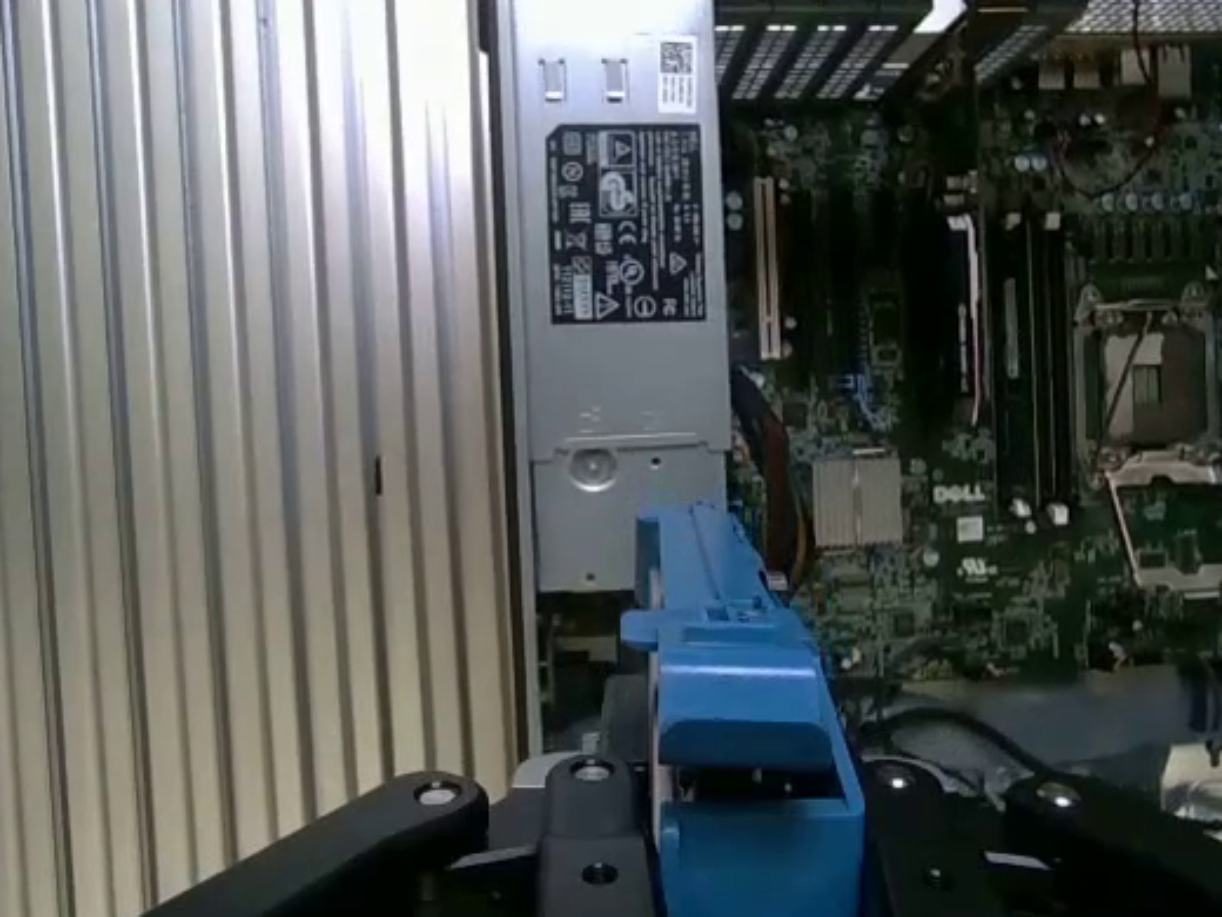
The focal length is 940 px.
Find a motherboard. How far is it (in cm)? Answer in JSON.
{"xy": [1011, 339], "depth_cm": 44.9}
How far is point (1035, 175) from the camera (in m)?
0.461
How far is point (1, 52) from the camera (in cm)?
46.2
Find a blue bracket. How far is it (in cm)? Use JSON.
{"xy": [762, 868], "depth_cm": 10.5}
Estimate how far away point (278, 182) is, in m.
0.469
